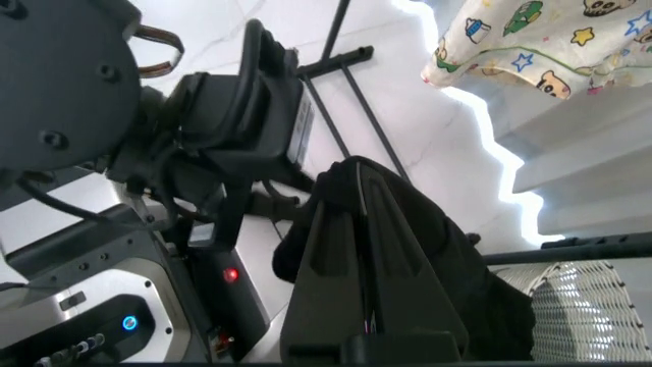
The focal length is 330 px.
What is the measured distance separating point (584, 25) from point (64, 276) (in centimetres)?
71.1

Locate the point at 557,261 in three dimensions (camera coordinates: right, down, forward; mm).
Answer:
(406, 135, 562)

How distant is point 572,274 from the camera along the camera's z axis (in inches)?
26.47

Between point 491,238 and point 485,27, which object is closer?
point 485,27

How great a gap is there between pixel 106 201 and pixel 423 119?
3.164 ft

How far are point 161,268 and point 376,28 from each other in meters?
1.076

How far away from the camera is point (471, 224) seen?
104.8cm

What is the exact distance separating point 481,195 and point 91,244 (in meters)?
1.056

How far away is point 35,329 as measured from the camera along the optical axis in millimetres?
354

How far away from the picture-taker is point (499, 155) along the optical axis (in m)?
1.130

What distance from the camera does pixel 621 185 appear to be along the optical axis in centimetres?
85.3

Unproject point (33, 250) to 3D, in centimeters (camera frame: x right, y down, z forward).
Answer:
(-33.4, 7.7, 37.6)

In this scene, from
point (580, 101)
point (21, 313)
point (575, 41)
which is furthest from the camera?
point (580, 101)

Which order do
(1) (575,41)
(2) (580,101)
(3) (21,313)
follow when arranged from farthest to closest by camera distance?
(2) (580,101), (1) (575,41), (3) (21,313)

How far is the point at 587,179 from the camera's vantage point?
0.910m

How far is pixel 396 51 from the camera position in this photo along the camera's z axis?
1158mm

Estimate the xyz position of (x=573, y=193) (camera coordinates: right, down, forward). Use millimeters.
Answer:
(747, 29, 970)

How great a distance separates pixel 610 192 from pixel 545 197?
18.0 centimetres

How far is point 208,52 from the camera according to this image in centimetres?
98.8

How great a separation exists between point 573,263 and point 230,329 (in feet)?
2.309

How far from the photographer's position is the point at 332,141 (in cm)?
102.1

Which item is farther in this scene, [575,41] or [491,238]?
[491,238]
